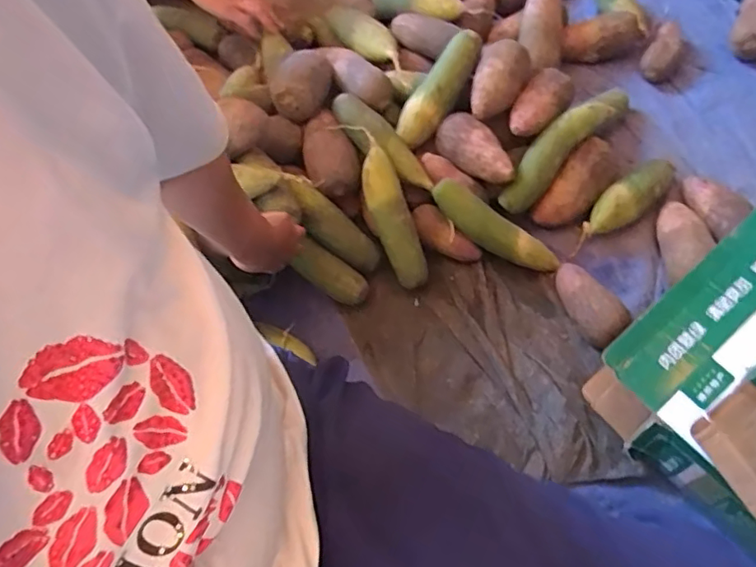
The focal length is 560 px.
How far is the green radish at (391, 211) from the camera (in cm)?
83.4
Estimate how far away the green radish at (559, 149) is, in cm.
85.6
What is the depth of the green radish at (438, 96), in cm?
85.9
